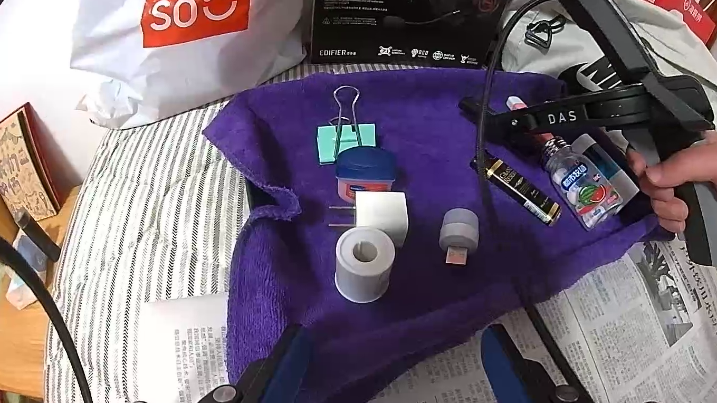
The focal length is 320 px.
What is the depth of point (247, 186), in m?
0.16
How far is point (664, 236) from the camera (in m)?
0.25
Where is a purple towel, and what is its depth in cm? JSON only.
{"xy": [361, 336], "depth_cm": 13.5}
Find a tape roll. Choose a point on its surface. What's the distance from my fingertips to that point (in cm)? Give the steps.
Where the fingertips would meet: at (395, 331), depth ~ 13.1 cm
Tape roll: at (363, 250), depth ~ 16.3 cm
Forward = object depth - fingertip depth = 16.3 - 13.1 = 3.2 cm
Right of the fingertips ~ -1.6 cm
Down from the fingertips ~ -3.3 cm
Straight-line distance = sqrt(forward**2 + right**2 + down**2) = sqrt(3.2**2 + (-1.6)**2 + (-3.3)**2) = 4.9 cm
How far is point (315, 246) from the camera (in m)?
0.19
